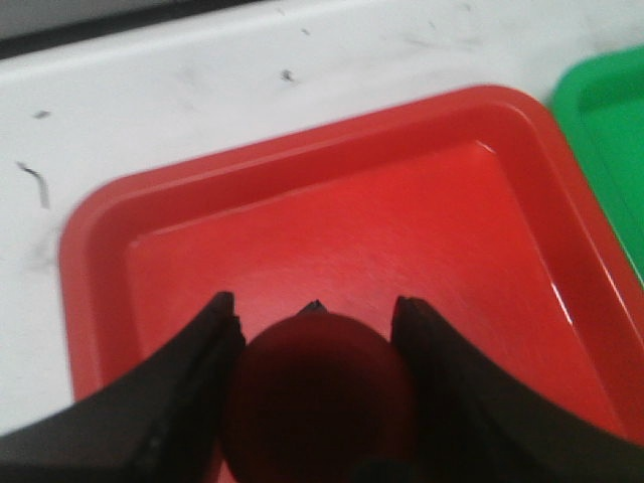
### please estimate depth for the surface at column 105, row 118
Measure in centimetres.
29.6

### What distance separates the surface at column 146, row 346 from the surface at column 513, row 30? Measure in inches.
11.5

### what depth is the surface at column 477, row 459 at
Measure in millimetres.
75

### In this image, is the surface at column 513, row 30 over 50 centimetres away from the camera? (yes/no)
No.

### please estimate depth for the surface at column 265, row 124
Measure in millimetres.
298

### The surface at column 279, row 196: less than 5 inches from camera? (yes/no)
No.

